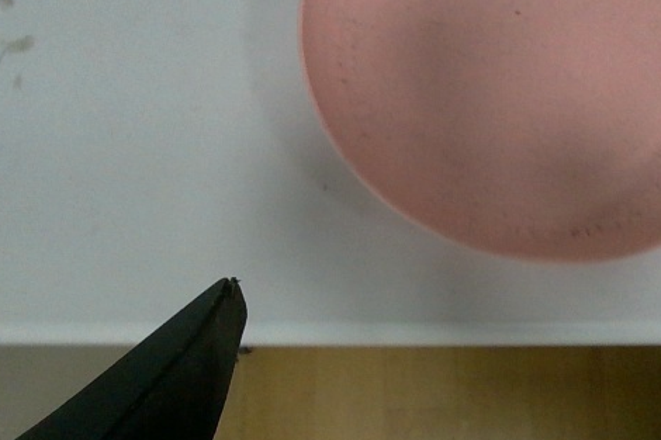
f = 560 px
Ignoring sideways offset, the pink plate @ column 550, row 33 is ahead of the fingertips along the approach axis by 197 mm.
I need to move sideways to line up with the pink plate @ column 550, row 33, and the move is 62 mm to the right.
